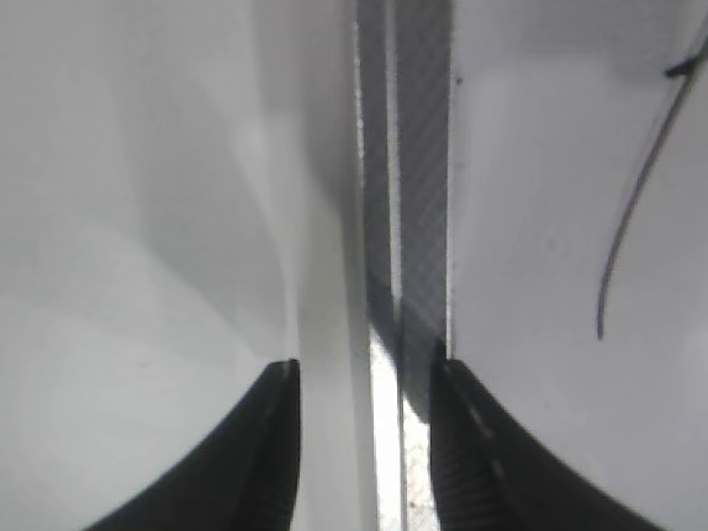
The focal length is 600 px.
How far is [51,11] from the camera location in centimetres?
11.0

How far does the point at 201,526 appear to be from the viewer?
6.7 cm

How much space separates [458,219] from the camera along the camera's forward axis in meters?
0.124

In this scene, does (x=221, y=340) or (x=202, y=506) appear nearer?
(x=202, y=506)

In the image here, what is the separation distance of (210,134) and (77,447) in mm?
87

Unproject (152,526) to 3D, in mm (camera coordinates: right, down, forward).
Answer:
(-22, 28, 67)

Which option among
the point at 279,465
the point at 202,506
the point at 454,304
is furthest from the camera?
the point at 454,304

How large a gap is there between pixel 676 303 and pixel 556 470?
0.085 metres

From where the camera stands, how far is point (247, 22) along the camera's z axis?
0.113m

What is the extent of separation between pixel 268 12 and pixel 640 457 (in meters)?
0.146

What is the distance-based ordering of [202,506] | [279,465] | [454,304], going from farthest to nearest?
[454,304] → [279,465] → [202,506]

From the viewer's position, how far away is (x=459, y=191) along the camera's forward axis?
12.1cm

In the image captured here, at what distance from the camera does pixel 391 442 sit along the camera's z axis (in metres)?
0.145

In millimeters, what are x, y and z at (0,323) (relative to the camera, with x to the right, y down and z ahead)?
(-79, 13, 137)

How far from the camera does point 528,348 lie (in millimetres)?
144

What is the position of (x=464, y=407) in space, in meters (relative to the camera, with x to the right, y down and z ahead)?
(0.017, 0.022, 0.097)

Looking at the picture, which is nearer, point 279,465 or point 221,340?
point 279,465

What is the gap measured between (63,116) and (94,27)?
18 millimetres

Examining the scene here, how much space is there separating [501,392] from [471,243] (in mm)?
45

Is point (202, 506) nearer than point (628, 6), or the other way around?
point (202, 506)

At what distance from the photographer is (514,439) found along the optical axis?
88 millimetres

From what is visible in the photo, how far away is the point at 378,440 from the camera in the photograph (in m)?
0.148
